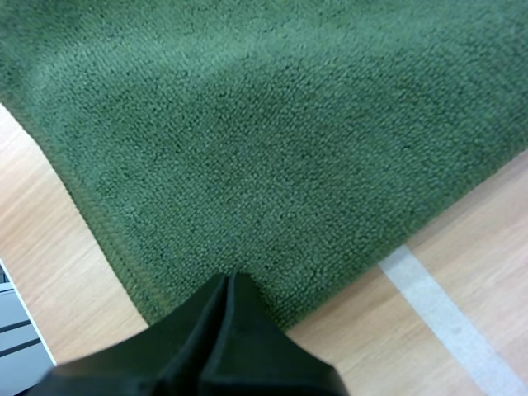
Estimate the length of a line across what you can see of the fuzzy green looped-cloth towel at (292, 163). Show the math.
Real size ~ 17.1 cm
Edges: (52, 163), (503, 163)
Apparent size = 503 - 52 = 451 px
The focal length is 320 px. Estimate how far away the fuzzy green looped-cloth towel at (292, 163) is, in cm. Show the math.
Depth = focal length * real size / apparent size = 320 * 17.1 / 451 = 12.1 cm
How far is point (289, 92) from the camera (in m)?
0.111
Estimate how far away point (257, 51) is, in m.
0.114
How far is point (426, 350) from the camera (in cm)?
11.0
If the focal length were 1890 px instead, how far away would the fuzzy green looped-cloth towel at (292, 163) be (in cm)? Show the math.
Depth = focal length * real size / apparent size = 1890 * 17.1 / 451 = 71.7 cm
